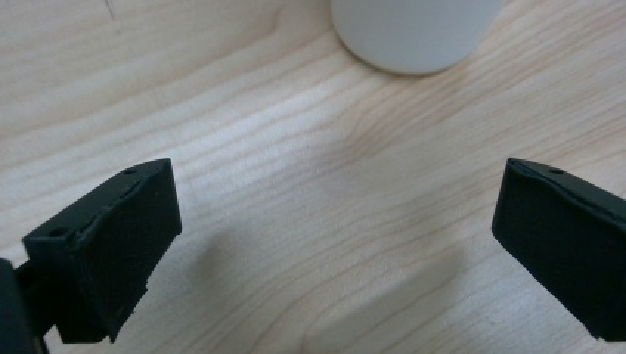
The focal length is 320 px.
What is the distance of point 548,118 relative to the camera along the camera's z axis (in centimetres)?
12.6

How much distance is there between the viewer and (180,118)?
0.404 ft

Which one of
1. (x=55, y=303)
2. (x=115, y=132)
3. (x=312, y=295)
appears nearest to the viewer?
(x=55, y=303)

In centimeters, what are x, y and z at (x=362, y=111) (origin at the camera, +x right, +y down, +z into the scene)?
(2.0, -2.6, 12.6)

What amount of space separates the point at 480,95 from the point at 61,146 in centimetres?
16.4

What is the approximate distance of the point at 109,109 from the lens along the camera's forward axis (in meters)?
0.124

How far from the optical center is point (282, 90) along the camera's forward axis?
129 mm

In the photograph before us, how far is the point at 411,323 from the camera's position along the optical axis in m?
0.096

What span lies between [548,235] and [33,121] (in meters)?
0.170

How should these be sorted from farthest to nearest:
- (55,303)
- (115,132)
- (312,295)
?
(115,132)
(312,295)
(55,303)

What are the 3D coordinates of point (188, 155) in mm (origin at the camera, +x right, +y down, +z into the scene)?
(-45, -8, 117)

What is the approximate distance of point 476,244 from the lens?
106mm

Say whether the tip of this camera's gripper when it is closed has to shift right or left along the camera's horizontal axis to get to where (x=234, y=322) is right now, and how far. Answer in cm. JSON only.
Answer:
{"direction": "left", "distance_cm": 3.4}

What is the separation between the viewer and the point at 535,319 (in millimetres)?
97

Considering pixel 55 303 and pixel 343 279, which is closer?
pixel 55 303

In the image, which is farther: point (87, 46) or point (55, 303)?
point (87, 46)

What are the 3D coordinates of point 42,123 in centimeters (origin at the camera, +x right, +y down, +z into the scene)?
(-10.3, -2.0, 12.1)

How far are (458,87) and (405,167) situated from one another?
0.149 feet

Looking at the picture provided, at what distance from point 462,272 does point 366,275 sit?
1.22 inches

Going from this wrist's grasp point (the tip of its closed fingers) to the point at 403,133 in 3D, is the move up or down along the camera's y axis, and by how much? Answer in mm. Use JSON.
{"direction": "up", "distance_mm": 23}

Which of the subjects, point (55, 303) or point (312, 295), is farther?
point (312, 295)

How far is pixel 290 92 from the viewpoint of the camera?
0.423 ft

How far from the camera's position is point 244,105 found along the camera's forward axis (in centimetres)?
12.6

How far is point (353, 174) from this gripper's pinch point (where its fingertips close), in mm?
9

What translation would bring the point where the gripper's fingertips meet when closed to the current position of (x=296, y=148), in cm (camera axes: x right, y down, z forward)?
(-1.6, -1.7, 0.7)

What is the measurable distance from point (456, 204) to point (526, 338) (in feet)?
0.145

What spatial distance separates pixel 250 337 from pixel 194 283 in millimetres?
24
